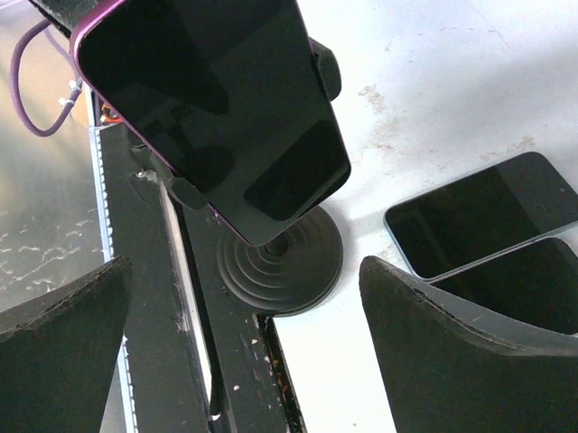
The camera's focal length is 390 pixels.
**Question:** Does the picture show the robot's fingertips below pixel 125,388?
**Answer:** no

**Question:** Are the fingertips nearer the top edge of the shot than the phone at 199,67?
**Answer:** no

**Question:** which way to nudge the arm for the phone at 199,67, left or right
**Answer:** left

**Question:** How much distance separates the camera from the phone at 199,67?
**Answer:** 13 cm

